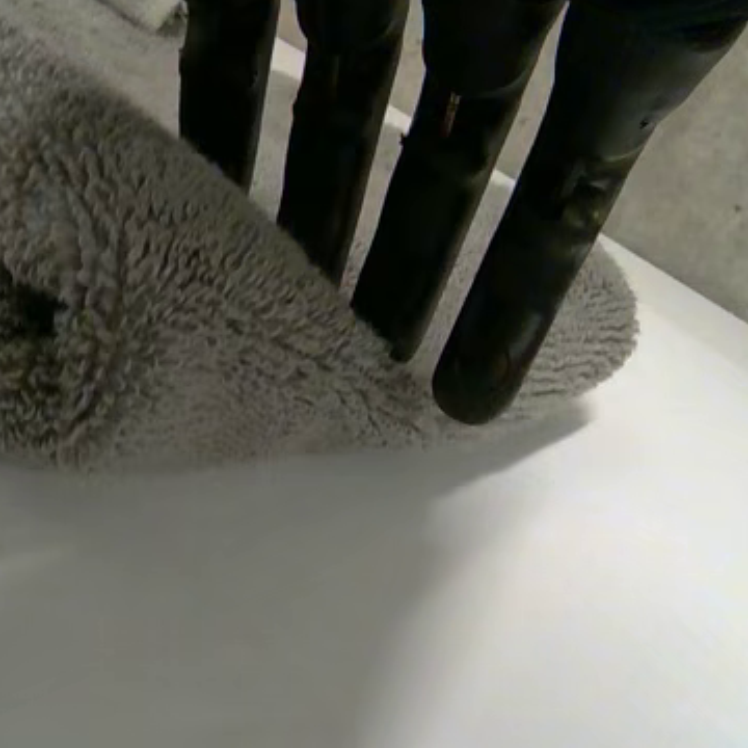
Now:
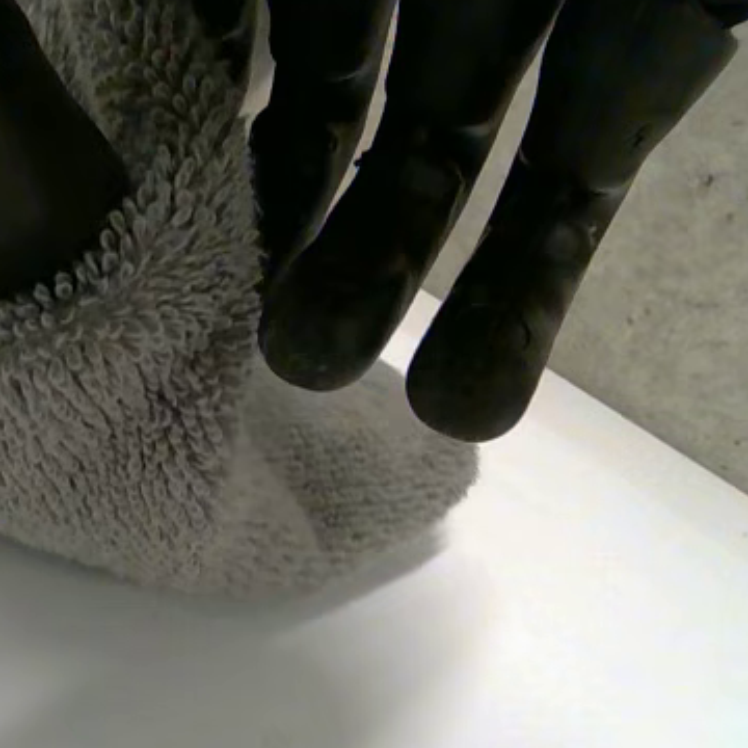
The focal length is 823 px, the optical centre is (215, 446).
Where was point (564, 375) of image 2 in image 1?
[662, 267]
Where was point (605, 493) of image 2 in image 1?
[711, 377]
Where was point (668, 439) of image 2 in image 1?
out of view
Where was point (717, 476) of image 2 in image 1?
out of view
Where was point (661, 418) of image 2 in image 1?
out of view
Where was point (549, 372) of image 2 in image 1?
[646, 264]
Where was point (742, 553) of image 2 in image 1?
out of view
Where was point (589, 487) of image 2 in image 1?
[694, 370]
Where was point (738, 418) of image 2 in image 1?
out of view
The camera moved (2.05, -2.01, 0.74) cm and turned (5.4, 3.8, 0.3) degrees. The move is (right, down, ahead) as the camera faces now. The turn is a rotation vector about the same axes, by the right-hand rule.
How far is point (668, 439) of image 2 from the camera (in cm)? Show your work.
Same point in image 1: out of view, so can't triangulate
Depth by eye ≈ 54.8 cm
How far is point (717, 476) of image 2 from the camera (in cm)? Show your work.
Same point in image 1: out of view, so can't triangulate
Depth by eye ≈ 53.4 cm
